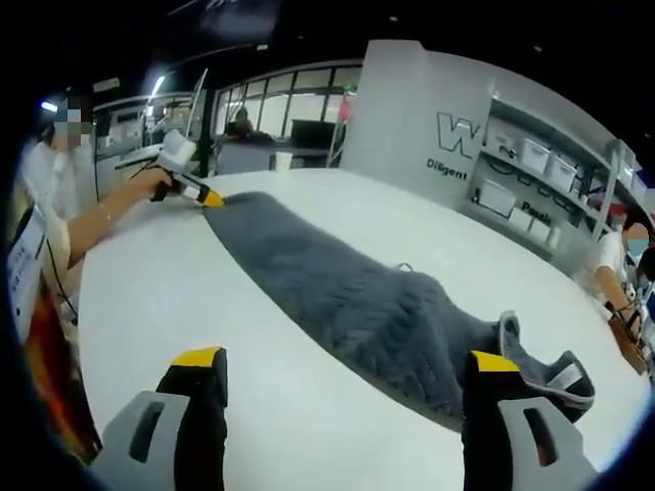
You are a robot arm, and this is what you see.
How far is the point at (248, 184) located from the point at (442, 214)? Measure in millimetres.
714 mm
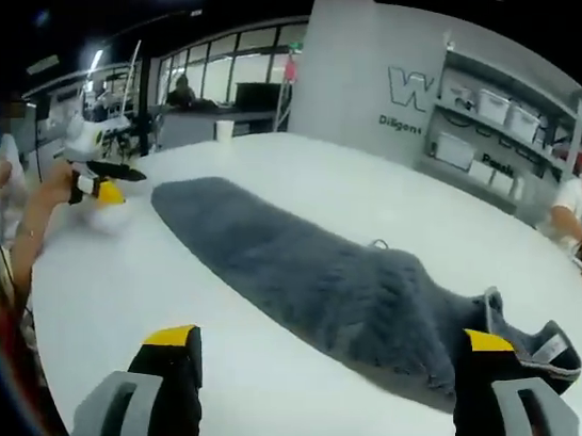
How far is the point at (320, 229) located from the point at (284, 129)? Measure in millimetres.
2796 mm
